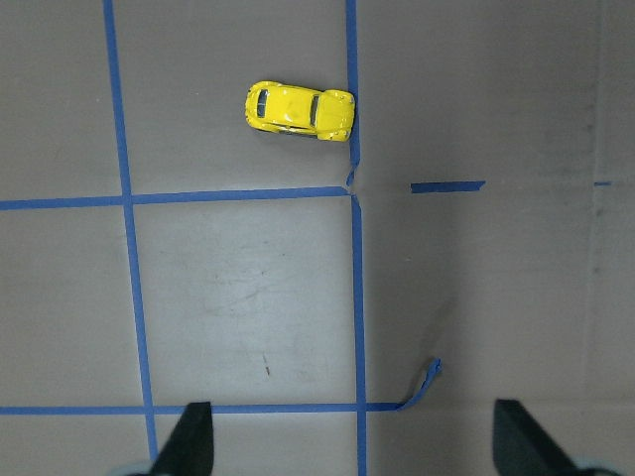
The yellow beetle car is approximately 44 millimeters in width.
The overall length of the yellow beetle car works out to 107 millimeters.
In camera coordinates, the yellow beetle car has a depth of 437 millimeters.
